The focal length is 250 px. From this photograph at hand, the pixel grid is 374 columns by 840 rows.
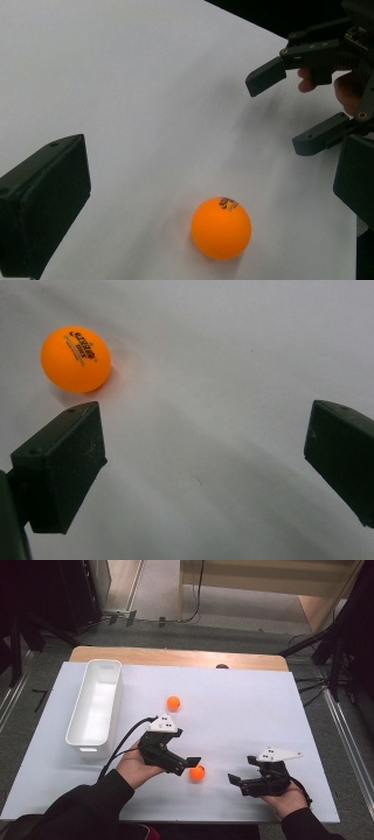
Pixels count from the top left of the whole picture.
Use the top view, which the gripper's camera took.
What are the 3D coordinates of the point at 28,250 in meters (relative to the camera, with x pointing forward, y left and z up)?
(0.061, 0.038, -0.027)

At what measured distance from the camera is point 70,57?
0.26 metres

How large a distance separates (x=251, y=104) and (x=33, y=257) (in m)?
0.26

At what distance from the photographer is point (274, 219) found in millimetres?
208

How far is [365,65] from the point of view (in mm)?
202

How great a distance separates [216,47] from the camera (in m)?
0.34

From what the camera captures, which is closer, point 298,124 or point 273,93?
point 298,124

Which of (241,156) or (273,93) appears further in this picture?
(273,93)

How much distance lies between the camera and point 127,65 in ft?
0.91

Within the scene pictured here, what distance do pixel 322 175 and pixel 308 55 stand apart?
11.7 cm

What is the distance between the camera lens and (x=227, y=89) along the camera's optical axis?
29.6 centimetres

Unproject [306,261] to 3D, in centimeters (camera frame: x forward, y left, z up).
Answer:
(19.2, -9.1, -9.3)

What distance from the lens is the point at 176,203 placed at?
0.20 meters

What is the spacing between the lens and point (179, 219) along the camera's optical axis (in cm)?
18.8

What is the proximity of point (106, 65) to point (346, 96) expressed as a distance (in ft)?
0.78

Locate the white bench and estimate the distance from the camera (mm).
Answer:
(113,76), 263 mm

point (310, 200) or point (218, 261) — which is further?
point (310, 200)

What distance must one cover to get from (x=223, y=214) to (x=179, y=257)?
1.83 inches
